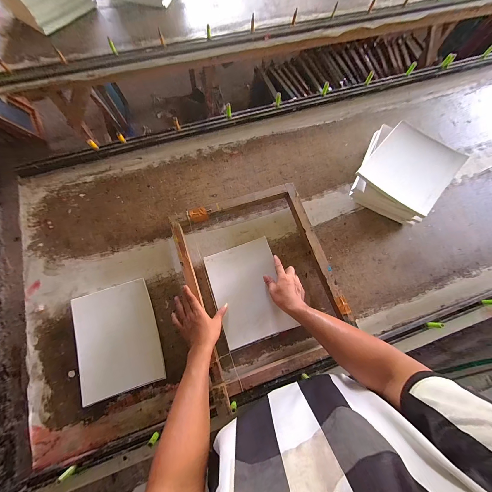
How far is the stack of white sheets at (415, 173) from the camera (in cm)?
74.3
